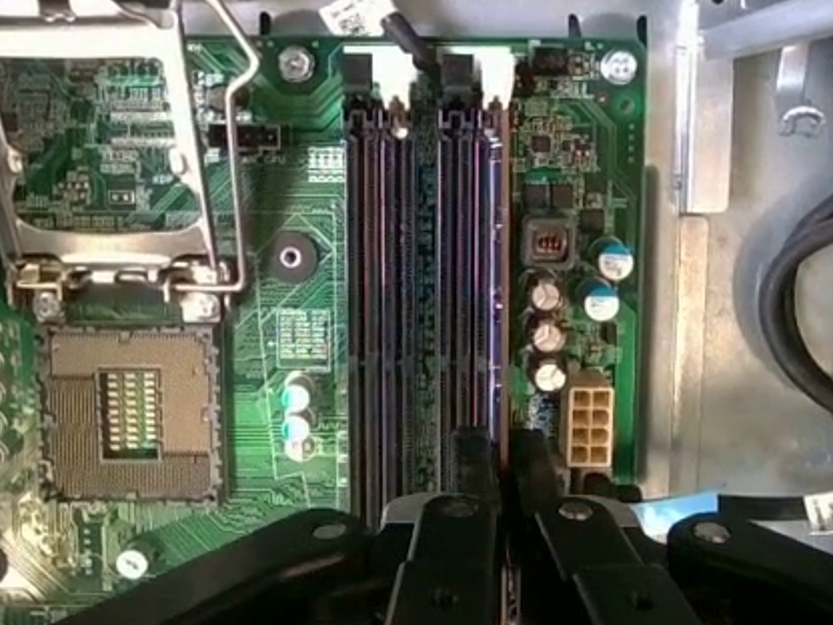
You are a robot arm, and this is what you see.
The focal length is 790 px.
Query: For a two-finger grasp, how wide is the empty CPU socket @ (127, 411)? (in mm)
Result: 39 mm
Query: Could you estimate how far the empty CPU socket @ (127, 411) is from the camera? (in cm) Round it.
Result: 18 cm
